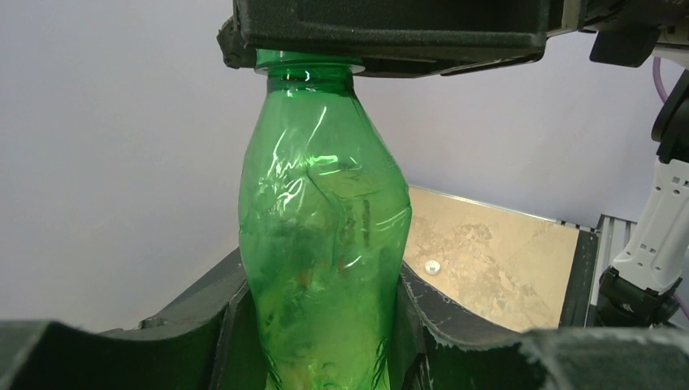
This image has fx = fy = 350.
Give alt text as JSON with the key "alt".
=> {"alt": "A crumpled translucent green plastic bottle between black gripper parts, with a beige surface and a pale wall behind"}
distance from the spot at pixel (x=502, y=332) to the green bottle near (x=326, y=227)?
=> about 4.9 cm
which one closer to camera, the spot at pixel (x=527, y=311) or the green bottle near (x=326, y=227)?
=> the green bottle near (x=326, y=227)
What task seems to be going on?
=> A robot seems to be gripping or handling a green plastic bottle.
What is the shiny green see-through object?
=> It is a crumpled green plastic bottle.
